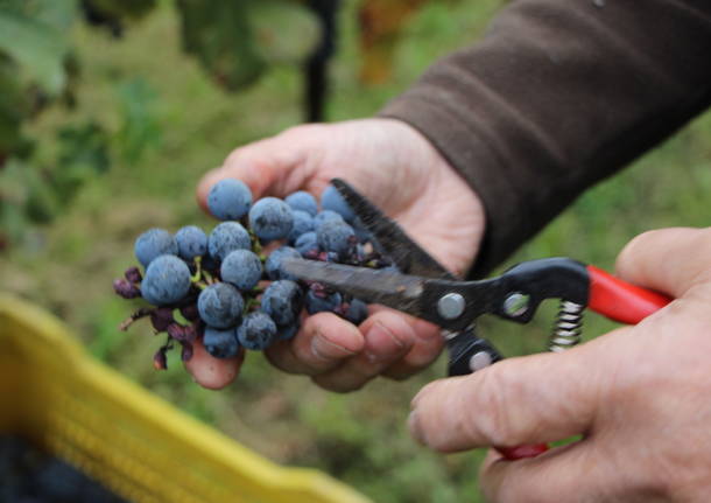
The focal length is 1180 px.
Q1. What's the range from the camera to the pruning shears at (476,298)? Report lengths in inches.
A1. around 16.3 in

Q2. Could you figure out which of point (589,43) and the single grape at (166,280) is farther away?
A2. point (589,43)

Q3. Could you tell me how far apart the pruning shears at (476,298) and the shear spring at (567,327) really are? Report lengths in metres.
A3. around 0.033 m

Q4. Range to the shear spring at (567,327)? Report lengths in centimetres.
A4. around 41.1 cm

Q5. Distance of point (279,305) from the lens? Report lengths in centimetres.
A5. around 42.4 cm

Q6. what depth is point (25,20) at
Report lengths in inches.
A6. around 21.2 in

